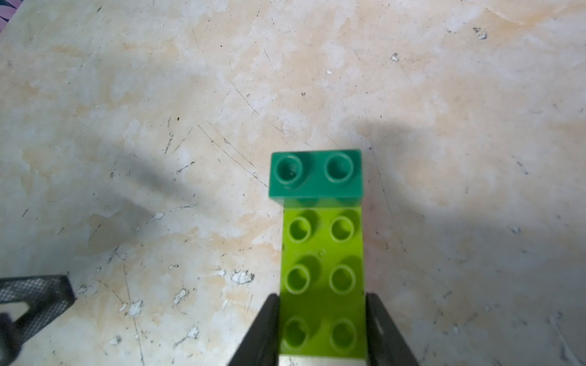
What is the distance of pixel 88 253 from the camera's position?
0.20 meters

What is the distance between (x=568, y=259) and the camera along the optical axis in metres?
0.10

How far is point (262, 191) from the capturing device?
0.16m

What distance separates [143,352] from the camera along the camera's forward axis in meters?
0.16

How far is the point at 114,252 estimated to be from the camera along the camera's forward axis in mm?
188

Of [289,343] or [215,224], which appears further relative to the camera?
[215,224]

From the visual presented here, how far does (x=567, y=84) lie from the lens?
11.5 cm

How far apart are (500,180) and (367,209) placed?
0.07 meters

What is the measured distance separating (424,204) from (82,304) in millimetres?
233

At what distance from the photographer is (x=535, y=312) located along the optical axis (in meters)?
0.10

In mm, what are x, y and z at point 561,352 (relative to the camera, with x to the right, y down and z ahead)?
(115, 68, 96)

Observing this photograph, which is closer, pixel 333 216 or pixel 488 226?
pixel 333 216

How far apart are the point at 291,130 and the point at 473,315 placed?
138mm

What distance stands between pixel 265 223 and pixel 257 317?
0.245 feet

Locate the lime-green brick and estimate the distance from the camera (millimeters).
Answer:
(322,258), 91 millimeters

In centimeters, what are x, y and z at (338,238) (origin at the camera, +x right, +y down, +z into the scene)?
(1.8, 1.9, 9.0)

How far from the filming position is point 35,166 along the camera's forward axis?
243mm

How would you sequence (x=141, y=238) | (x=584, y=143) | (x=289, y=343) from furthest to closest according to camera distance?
1. (x=141, y=238)
2. (x=584, y=143)
3. (x=289, y=343)
